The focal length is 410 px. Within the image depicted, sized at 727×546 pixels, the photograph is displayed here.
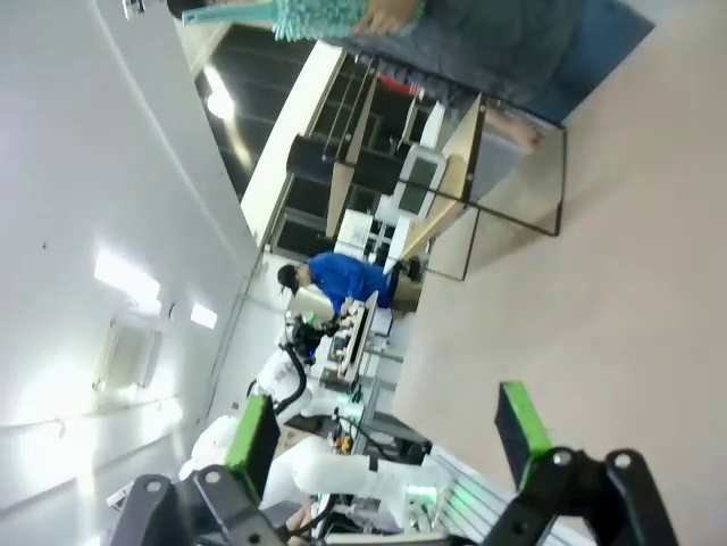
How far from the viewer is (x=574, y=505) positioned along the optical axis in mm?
84

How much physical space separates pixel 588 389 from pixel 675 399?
6.04 inches

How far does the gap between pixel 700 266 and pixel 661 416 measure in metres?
0.138

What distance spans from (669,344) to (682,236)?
0.353 feet

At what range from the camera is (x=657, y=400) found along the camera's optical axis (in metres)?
0.295

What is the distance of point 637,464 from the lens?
0.078 meters

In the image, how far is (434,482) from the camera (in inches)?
42.64

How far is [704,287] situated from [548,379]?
0.306 metres

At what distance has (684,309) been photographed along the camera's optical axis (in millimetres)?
289

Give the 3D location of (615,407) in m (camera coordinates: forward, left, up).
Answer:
(0.357, -0.270, -0.127)

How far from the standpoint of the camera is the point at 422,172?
0.709m

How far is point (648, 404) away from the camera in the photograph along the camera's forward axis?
306mm

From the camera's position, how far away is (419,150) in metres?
0.706

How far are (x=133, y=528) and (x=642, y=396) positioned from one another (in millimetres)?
410

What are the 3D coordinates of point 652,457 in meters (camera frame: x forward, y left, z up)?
(0.269, -0.258, -0.149)

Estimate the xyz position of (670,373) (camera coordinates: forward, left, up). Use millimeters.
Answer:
(287, -282, -79)

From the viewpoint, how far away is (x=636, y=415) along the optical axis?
0.316 m
